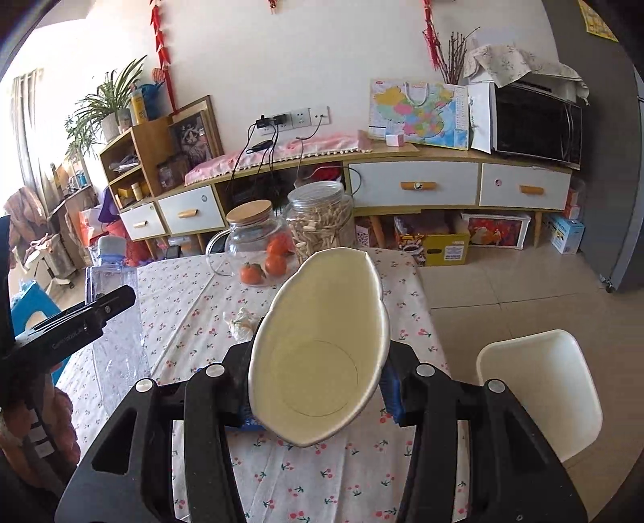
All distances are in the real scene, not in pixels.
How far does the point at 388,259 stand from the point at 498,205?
675 mm

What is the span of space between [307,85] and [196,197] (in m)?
0.693

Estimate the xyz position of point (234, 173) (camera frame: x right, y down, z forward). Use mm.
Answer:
(-342, -346, 881)

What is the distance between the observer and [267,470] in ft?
0.595

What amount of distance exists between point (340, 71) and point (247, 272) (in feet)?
3.087

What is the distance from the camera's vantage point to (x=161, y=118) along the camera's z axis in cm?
95.6

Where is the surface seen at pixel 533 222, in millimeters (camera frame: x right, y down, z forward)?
(941, -180, 799)

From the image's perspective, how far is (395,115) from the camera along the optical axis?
0.849m

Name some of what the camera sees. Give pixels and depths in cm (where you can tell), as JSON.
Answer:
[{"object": "long sideboard", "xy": [415, 185], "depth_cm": 79.3}, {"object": "white chair", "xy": [539, 386]}, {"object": "plastic snack jar", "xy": [322, 217], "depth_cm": 35.0}, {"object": "crumpled tissue", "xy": [242, 320], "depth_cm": 34.1}, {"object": "squashed paper cup", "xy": [322, 322], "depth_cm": 9.6}]

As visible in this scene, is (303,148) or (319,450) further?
(303,148)

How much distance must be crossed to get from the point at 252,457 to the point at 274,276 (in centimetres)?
30.6

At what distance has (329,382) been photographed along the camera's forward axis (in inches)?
3.22

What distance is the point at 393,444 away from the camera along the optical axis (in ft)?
0.624

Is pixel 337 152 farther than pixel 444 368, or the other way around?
pixel 337 152

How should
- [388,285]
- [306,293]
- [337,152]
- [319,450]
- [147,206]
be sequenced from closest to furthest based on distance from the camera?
[306,293], [319,450], [388,285], [337,152], [147,206]

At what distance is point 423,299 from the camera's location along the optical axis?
1.157 feet

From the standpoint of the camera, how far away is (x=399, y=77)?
2.575 ft

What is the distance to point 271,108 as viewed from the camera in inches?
37.99
